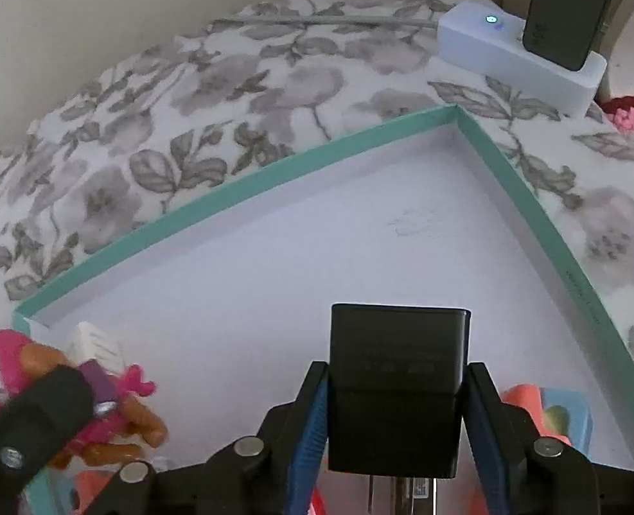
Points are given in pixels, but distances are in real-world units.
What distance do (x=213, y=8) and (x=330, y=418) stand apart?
17.13 inches

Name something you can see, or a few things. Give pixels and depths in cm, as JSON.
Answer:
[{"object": "black charger", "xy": [396, 387], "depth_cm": 10.2}]

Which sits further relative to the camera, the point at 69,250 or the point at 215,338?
the point at 69,250

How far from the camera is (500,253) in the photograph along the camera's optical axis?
0.174m

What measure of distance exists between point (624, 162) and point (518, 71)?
90 millimetres

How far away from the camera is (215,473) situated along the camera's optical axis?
7.1cm

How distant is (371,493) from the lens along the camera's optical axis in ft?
0.452

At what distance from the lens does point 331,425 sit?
10.5 cm

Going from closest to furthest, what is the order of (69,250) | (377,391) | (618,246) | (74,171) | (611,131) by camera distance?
1. (377,391)
2. (618,246)
3. (611,131)
4. (69,250)
5. (74,171)

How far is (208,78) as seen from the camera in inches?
11.50

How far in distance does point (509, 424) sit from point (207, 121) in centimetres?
26.2

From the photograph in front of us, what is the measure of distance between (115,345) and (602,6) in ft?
1.050

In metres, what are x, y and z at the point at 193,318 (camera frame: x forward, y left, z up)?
(0.196, 0.065, -0.031)

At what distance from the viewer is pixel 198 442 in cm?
16.7

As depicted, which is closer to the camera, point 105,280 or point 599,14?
point 599,14

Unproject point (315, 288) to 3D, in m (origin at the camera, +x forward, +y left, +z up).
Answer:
(0.188, 0.001, -0.014)

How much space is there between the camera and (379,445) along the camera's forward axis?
101 mm

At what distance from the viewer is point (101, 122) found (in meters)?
0.308
